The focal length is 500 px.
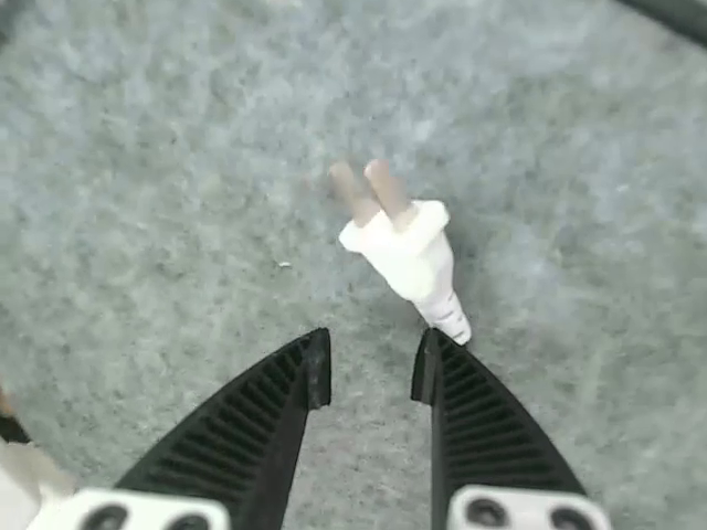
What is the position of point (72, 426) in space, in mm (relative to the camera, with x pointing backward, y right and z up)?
(-177, -103, -57)

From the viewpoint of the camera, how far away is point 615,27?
3.59 inches

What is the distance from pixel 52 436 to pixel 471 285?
16.2cm

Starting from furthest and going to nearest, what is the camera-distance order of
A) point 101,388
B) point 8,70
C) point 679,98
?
point 101,388 > point 8,70 > point 679,98

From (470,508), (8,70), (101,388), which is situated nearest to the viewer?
(470,508)

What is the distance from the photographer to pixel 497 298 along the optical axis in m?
0.123

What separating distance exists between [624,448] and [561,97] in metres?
0.099

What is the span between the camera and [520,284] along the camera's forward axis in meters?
0.120

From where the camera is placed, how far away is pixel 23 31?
0.110 metres

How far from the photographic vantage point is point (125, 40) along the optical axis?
0.108 m

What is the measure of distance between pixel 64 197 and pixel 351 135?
0.259ft

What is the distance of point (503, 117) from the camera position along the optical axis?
0.102m

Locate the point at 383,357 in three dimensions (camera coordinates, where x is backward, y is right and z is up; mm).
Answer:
(-138, 5, -25)

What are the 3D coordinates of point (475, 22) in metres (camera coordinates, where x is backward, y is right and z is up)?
(-0.095, 0.021, 0.046)

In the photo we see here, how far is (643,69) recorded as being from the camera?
94mm

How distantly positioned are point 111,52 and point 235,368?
0.291ft

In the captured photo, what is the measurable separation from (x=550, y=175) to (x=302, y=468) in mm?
122

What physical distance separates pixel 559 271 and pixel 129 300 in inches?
4.59

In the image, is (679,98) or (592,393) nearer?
(679,98)

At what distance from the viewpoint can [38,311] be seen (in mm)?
152

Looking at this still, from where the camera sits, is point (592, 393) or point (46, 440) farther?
point (46, 440)

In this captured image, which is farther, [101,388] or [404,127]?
[101,388]

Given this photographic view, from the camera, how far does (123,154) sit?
0.121m
